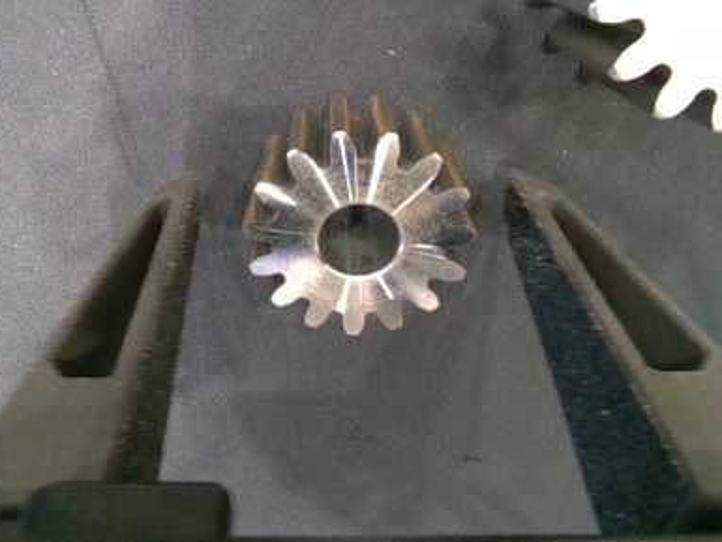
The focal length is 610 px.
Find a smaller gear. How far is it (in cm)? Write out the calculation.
Pixel: (355, 227)
Endpoints: (255, 186), (463, 243)
Size in the image = sqrt((463 - 255)^2 + (243 - 186)^2) = 216 px
Actual size ≈ 3.8 cm
Distance from the camera = focal length * actual size / size in the image = 610 * 3.8 / 216 = 10.7 cm
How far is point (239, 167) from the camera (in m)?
0.129
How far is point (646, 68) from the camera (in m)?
0.088
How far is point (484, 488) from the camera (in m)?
0.170
